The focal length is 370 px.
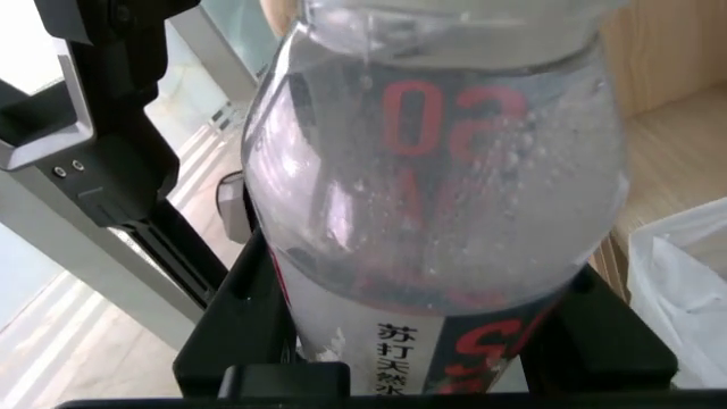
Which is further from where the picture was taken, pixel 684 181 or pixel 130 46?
pixel 684 181

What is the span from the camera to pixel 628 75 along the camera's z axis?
69.7 cm

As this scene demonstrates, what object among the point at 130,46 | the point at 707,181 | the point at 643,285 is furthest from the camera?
the point at 707,181

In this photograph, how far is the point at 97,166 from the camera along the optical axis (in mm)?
214

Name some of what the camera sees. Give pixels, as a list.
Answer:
- bottle [443, 193]

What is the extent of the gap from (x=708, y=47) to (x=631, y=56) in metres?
0.116

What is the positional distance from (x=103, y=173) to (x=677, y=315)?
525 mm

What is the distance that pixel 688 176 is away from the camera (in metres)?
0.591

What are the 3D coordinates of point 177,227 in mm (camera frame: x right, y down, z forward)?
(-136, 18, 270)

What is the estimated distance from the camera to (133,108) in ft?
0.694

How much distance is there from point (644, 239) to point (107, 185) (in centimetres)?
54.6

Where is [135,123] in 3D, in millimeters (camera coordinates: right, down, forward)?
(-134, -47, 217)

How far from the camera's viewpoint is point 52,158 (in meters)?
0.209

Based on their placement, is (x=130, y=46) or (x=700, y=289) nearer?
(x=130, y=46)

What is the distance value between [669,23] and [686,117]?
0.580 ft

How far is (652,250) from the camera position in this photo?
0.437 m

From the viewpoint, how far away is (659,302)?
0.402 m

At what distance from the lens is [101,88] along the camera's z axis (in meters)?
0.190
